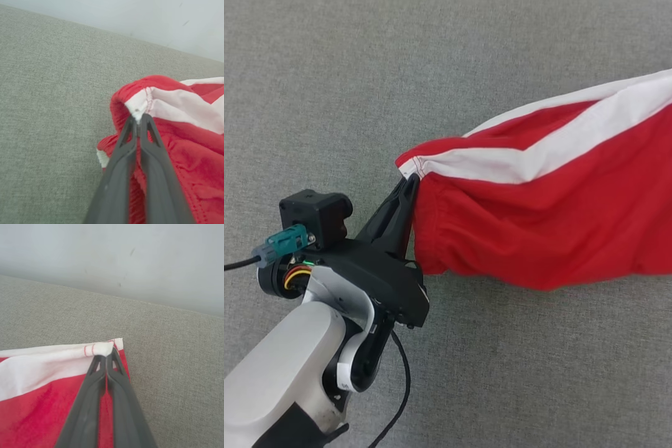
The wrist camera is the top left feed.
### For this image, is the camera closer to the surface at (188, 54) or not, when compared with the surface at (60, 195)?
No

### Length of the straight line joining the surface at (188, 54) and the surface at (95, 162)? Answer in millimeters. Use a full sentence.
Measured point to point, the surface at (188, 54) and the surface at (95, 162) are 276 mm apart.

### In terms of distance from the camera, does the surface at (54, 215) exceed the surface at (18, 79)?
No

